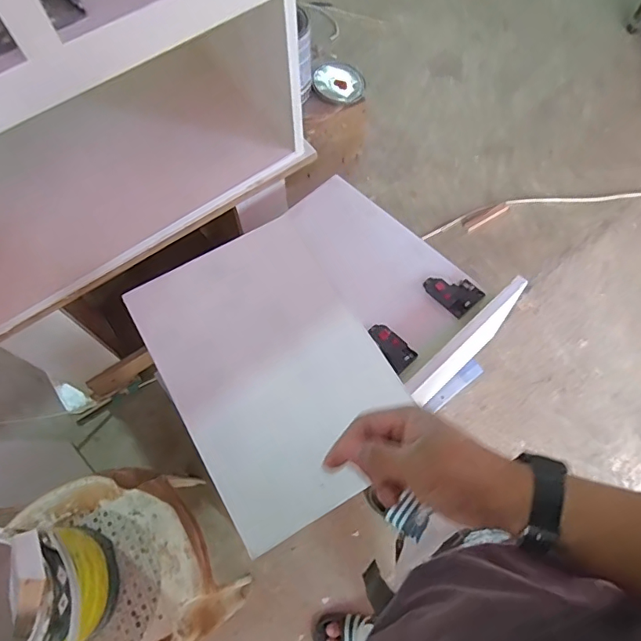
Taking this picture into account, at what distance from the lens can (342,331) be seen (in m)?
0.536

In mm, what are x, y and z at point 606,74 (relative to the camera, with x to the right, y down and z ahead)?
(956, -822, 1620)

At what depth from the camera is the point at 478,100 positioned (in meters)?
1.715

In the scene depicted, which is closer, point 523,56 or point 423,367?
point 423,367

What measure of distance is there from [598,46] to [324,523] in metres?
1.774

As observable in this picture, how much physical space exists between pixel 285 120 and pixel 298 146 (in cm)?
5.2

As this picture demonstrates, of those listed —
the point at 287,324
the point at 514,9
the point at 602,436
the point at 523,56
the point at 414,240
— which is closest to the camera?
the point at 287,324

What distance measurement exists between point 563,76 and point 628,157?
361 mm

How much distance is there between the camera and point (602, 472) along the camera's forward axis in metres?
1.188

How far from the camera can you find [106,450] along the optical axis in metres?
1.175

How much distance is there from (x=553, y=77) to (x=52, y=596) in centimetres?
190.7

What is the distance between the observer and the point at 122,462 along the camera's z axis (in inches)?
45.91

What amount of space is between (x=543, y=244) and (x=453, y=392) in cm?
69.5

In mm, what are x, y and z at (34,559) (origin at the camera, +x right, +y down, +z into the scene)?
(-259, 216, 440)

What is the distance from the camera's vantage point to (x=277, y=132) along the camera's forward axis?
0.886 metres

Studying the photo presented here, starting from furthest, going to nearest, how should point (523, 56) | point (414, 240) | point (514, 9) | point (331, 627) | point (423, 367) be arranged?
point (514, 9) → point (523, 56) → point (331, 627) → point (414, 240) → point (423, 367)

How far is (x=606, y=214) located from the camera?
145.0 cm

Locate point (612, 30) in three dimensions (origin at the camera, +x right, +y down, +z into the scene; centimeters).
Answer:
(103.8, -103.3, 172.7)

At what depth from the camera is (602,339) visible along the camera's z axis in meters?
1.340

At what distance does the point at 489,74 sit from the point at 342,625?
1729 mm

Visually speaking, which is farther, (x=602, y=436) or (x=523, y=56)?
(x=523, y=56)

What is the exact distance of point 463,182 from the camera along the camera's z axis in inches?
61.26

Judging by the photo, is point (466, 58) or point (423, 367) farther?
point (466, 58)
